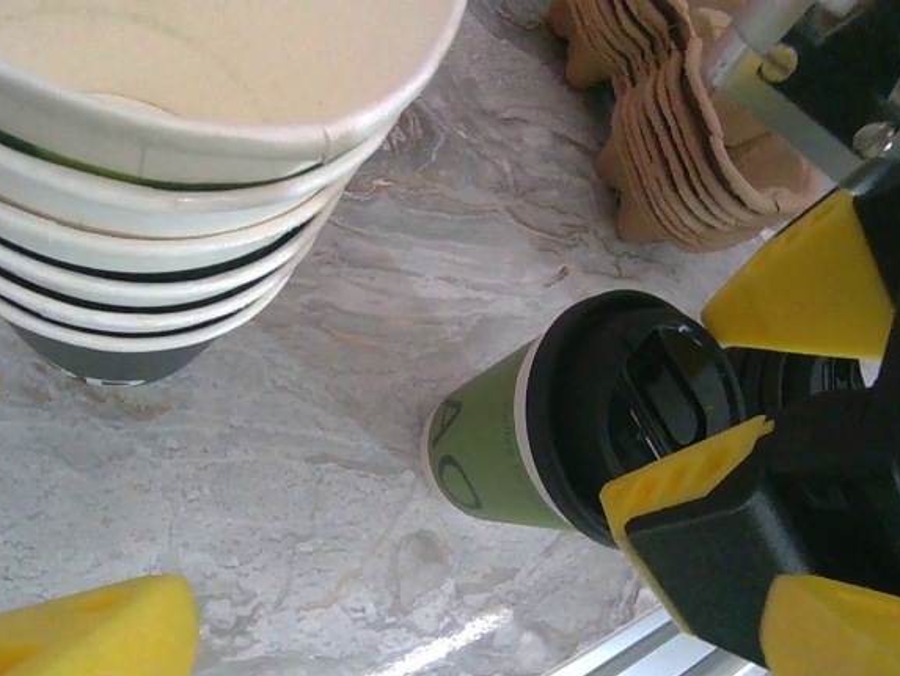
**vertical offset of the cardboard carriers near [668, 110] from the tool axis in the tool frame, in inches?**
up by 2.3 inches

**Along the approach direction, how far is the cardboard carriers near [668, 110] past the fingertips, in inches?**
11.2 inches

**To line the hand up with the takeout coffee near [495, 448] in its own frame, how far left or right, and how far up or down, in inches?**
right by 0.2 inches, then down by 1.7 inches

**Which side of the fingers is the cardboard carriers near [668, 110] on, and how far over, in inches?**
right by 3.9 inches

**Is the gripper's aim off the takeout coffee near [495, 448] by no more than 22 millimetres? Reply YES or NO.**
NO

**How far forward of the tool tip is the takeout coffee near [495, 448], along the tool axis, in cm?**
11.5 centimetres

